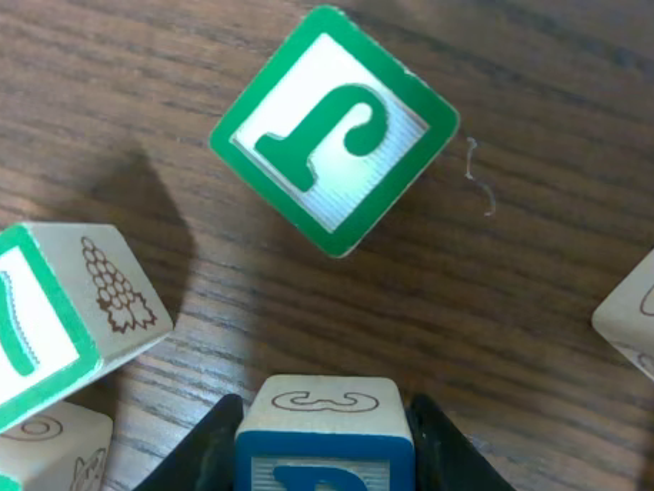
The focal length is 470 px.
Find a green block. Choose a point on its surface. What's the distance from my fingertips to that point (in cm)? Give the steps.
Where the fingertips would meet: at (311, 421), depth ≈ 9.5 cm
Green block: at (336, 127), depth ≈ 7.3 cm
Ahead = object depth − fingertip depth = 7.3 − 9.5 = -2.2 cm
Right of the fingertips ≈ 0.4 cm
Down from the fingertips ≈ -5.4 cm
Straight-line distance = √(ahead² + right² + down²) = √((-2.2)² + 0.4² + (-5.4)²) = 5.8 cm
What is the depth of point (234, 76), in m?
0.105
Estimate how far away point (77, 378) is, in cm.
8.0
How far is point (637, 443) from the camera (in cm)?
9.9
